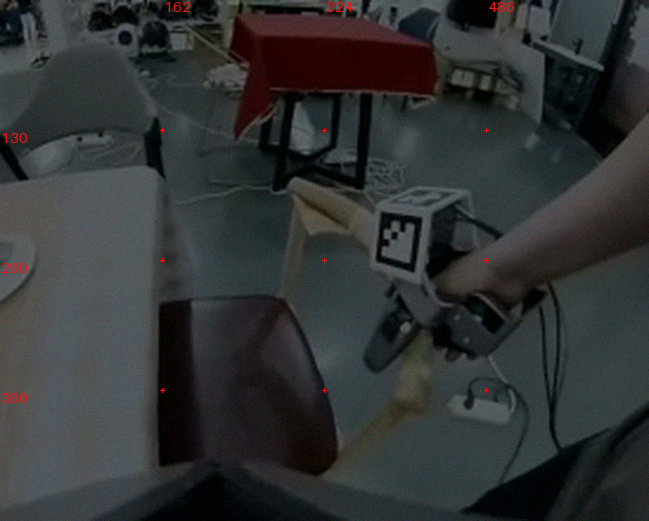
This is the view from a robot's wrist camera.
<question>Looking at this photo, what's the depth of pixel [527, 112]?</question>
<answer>In camera coordinates, pixel [527, 112] has a depth of 376 cm.</answer>
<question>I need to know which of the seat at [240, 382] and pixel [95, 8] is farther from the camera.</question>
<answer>Comparing the seat at [240, 382] with pixel [95, 8], the object at greater depth is pixel [95, 8].</answer>
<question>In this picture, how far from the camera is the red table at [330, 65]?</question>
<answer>Along the camera's viewing axis, the red table at [330, 65] is 127 cm out.</answer>
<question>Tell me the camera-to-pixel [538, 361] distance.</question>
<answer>From the lens, pixel [538, 361] is about 132 cm away.</answer>
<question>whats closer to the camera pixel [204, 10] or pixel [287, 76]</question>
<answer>Measured from the camera, the closer of pixel [204, 10] and pixel [287, 76] is pixel [287, 76].</answer>
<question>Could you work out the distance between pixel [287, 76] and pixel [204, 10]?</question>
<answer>The real-world distance between pixel [287, 76] and pixel [204, 10] is approximately 372 cm.</answer>
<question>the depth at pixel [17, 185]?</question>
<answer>From the viewpoint of this photo, pixel [17, 185] is 48 cm away.</answer>
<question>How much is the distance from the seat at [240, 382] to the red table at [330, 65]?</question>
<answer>The straight-line distance between the seat at [240, 382] and the red table at [330, 65] is 117 cm.</answer>
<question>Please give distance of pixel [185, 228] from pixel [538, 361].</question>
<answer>A straight line from pixel [185, 228] to pixel [538, 361] would be 150 cm long.</answer>
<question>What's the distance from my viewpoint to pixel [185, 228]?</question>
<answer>From the lens, pixel [185, 228] is about 145 cm away.</answer>
